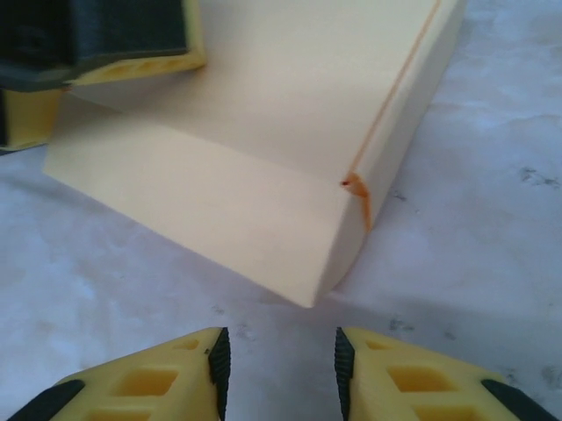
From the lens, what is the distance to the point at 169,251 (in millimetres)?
155

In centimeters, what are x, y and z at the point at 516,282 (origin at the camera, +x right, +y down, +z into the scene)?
(8.0, 2.3, 11.6)

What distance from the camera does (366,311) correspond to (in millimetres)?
124

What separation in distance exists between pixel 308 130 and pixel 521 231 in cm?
8.5

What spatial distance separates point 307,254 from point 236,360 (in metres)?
0.053

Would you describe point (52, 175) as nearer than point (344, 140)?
No

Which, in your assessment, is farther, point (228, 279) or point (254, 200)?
point (228, 279)

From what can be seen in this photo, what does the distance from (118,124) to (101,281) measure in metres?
0.071

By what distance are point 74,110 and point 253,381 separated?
14.2 centimetres

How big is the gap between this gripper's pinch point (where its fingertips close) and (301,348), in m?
0.034

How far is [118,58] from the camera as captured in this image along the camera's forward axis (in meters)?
0.098

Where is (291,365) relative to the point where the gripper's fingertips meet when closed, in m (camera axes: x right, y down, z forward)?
(0.003, 0.018, 0.029)

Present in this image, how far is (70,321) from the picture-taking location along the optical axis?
0.152m

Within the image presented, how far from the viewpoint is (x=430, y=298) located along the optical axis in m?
0.121

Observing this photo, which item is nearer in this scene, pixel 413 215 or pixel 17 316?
pixel 413 215

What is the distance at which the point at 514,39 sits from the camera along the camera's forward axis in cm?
16.0

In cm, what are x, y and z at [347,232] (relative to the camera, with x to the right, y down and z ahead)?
(2.1, 0.6, 11.1)

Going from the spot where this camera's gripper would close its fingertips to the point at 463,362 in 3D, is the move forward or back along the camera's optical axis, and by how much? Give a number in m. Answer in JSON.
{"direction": "back", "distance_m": 0.024}

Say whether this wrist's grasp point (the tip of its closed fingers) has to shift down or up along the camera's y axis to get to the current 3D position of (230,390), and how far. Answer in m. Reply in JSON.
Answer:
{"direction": "down", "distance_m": 0.028}

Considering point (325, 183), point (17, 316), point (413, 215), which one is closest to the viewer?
point (325, 183)

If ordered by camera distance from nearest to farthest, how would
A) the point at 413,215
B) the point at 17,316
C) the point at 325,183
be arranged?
the point at 325,183 < the point at 413,215 < the point at 17,316

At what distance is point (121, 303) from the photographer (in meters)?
0.149

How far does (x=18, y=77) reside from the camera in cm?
8.6

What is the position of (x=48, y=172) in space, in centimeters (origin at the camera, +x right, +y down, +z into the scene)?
(-11.3, -2.0, 16.7)

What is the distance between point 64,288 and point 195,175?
0.305 ft

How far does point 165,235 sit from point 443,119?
0.417 feet

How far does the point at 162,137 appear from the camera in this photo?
13.2 centimetres
